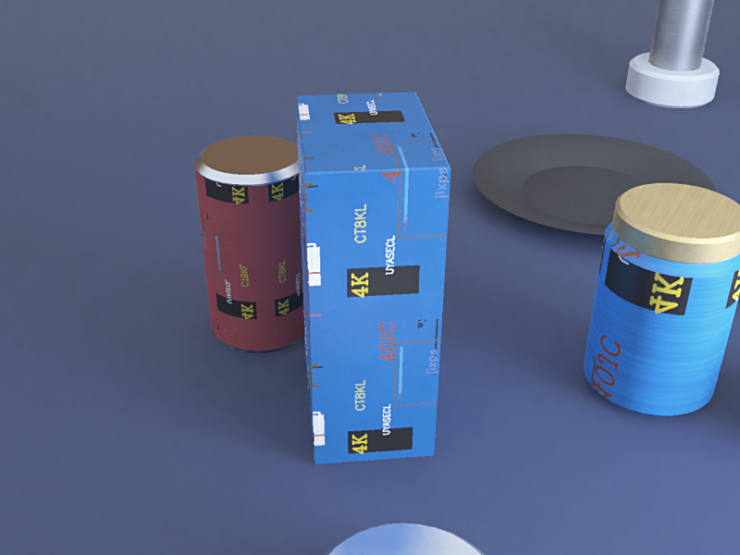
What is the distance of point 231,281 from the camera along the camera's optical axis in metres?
0.527

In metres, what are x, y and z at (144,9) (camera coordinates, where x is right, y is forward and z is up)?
(-0.321, 1.263, 0.381)

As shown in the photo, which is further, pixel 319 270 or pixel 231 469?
pixel 231 469

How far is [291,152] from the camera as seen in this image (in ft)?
1.710

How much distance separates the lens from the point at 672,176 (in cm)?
76.1

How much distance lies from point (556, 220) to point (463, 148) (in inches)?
7.03

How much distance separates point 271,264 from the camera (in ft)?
1.709

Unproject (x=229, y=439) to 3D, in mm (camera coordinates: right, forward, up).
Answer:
(-77, 487, -89)

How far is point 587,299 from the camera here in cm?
61.3

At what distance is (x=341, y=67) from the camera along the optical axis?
104.6cm

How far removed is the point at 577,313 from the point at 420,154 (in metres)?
0.243

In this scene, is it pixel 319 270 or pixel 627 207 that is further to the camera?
pixel 627 207

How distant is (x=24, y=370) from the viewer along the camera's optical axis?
21.24 inches

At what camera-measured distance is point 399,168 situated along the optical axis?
388 mm

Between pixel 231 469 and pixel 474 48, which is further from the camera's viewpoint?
pixel 474 48

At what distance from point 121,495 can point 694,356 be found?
0.310m

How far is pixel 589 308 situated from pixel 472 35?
65.4 cm
